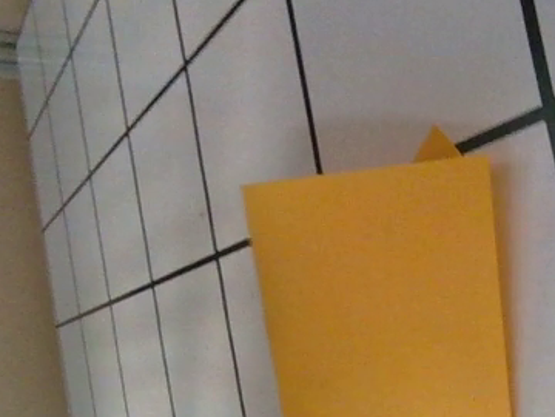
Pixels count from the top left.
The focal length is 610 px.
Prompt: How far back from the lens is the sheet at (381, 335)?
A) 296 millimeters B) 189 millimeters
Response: B) 189 millimeters

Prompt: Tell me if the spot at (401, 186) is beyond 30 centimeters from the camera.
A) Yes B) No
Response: B) No

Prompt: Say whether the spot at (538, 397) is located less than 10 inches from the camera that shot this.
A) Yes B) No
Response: A) Yes

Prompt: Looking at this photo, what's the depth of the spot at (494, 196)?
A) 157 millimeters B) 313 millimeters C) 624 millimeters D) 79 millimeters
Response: A) 157 millimeters

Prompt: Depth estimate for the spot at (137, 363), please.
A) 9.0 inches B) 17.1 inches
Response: B) 17.1 inches

